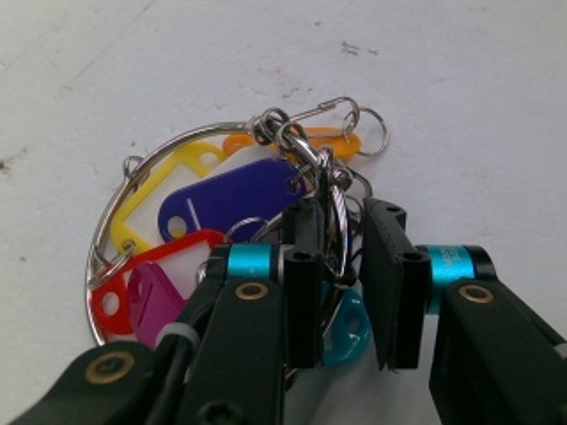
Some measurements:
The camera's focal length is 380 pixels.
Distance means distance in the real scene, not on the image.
Q: distance between point (64, 339) and point (41, 39)?
5.6 in
Is it point (41, 39) or point (557, 208) that's farther from the camera?
point (41, 39)
Give an estimate of the distance between point (557, 208) and point (535, 215).
0.3 in
What is the Euclidean distance between point (284, 169) and point (84, 262)?
3.1 in
Determine whether point (84, 262) or point (284, 169) is closer to the camera.
point (284, 169)
Distance of point (64, 339) from the lens?
4.7 in
